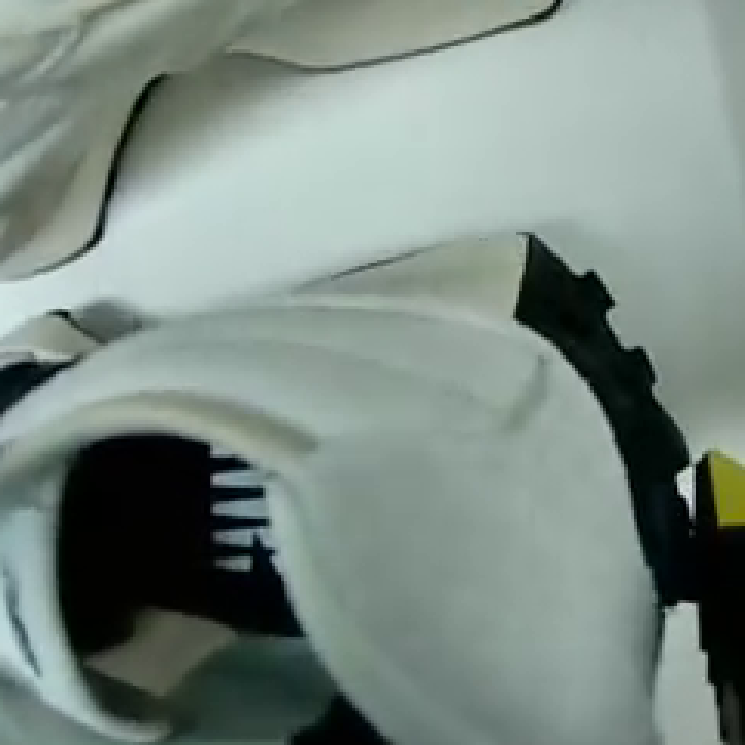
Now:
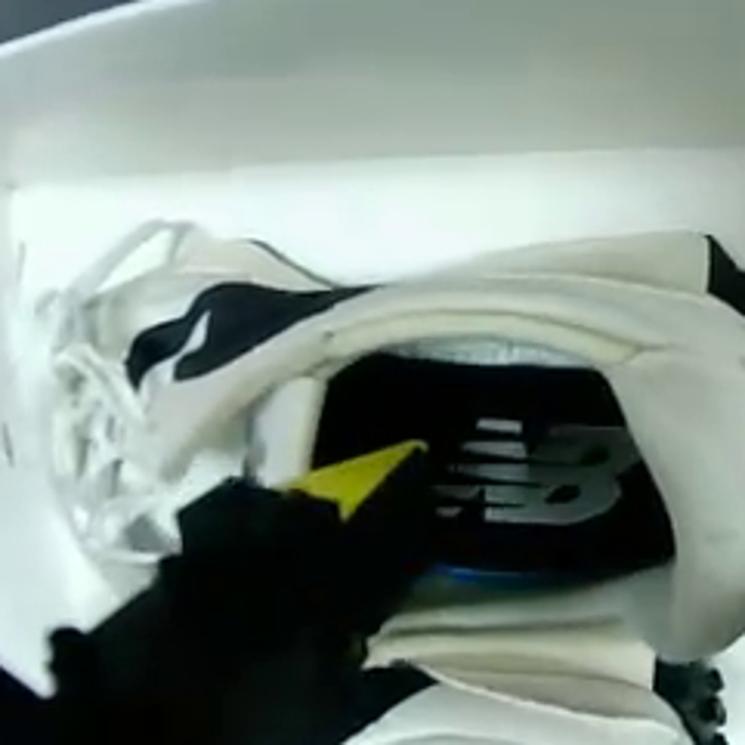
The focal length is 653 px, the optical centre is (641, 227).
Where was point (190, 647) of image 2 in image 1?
on the gripper
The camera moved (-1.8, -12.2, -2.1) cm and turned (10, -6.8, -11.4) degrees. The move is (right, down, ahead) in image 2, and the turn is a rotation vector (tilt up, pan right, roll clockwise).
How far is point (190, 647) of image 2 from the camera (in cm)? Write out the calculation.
Match in image 1: it moves with the camera, so can't triangulate
Estimated depth ≈ 4.7 cm
